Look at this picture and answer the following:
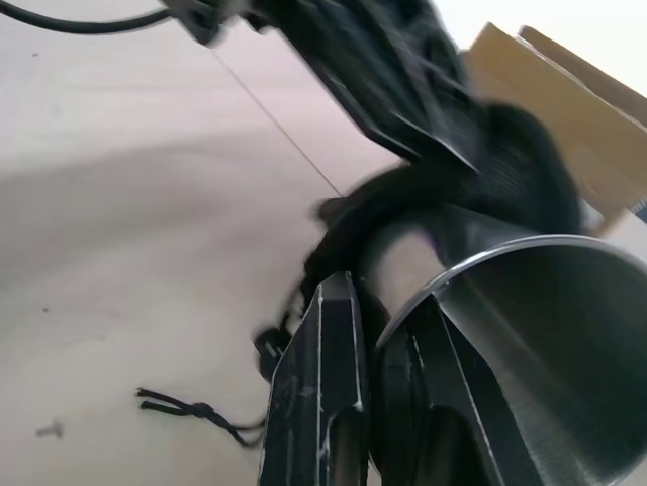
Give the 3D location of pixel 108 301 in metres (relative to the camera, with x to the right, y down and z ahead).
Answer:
(-0.099, 0.027, 0.187)

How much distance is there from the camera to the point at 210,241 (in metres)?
0.233

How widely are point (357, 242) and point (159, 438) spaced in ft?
0.408

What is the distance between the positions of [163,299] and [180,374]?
40 mm

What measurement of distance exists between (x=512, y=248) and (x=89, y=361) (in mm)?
171

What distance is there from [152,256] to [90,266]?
1.17 inches

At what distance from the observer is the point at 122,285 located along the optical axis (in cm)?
19.5

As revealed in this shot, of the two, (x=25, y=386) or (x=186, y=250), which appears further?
(x=186, y=250)

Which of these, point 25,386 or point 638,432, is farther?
point 25,386

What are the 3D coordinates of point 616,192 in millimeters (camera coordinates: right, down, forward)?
(177, -30, 233)

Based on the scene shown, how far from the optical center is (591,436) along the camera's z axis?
81 mm

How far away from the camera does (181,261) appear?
0.217 meters

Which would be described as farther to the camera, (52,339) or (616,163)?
(616,163)

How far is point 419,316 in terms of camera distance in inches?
2.74

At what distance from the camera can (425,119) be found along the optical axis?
8.2 centimetres

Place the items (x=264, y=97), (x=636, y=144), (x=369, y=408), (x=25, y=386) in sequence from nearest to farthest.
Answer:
(x=369, y=408), (x=25, y=386), (x=636, y=144), (x=264, y=97)

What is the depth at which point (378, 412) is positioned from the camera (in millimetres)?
64

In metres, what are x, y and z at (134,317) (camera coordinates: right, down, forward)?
(-0.086, 0.035, 0.187)

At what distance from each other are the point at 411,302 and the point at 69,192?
219mm

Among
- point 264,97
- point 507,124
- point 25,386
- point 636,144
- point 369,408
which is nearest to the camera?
point 369,408

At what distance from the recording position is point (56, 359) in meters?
0.163

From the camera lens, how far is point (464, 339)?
0.065 m

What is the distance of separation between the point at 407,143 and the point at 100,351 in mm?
158
